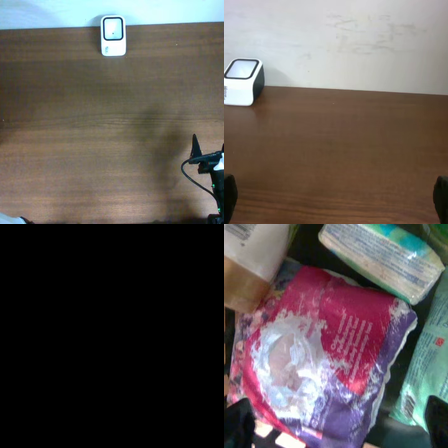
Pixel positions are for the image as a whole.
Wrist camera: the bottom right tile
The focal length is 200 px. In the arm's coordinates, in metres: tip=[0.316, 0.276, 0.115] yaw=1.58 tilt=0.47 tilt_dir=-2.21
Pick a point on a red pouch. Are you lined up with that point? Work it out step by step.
Red pouch: at (321, 354)
Where the gripper would land: (361, 379)
Offset right in the image ≈ -0.026 m
Offset up in the image ≈ 0.014 m
Image right, in the arm's axes = (cos(yaw), sin(yaw)) = (cos(1.58), sin(1.58)) = (-0.009, 1.000)
Image up, in the arm's axes = (-sin(yaw), cos(yaw)) = (-1.000, -0.009)
Move = offset right · image right + offset up · image up = -0.026 · (-0.009, 1.000) + 0.014 · (-1.000, -0.009) = (-0.014, -0.026) m
New position = tip + move = (0.316, 0.276) + (-0.014, -0.026) = (0.302, 0.250) m
Distance to move = √((-0.014)² + (-0.026)²) = 0.030 m
Lined up (within 0.02 m)? 0.030 ≥ 0.02, so no
